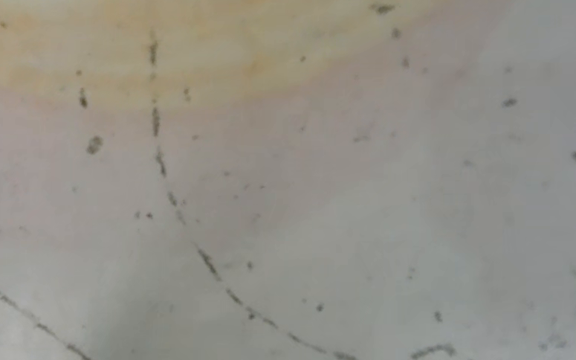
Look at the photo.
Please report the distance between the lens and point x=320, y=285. 10.4 centimeters, roughly.
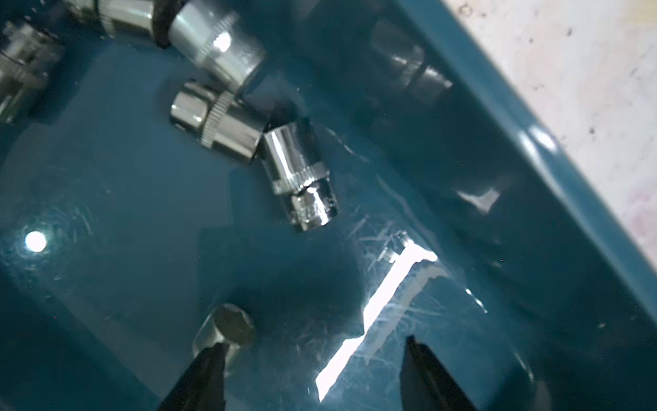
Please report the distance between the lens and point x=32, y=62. 8.8 centimeters, roughly.
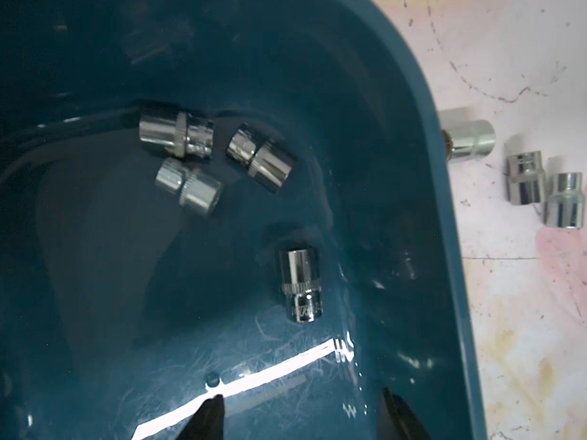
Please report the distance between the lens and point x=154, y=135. 11.8 centimeters, roughly.
